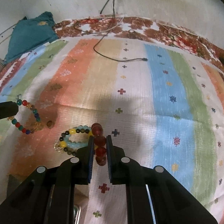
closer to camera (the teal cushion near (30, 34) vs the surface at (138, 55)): the surface at (138, 55)
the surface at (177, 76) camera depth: 32.2 centimeters
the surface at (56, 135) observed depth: 21.6 centimeters
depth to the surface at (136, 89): 28.2 centimeters
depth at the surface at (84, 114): 24.4 centimeters
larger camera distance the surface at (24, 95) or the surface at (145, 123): the surface at (24, 95)
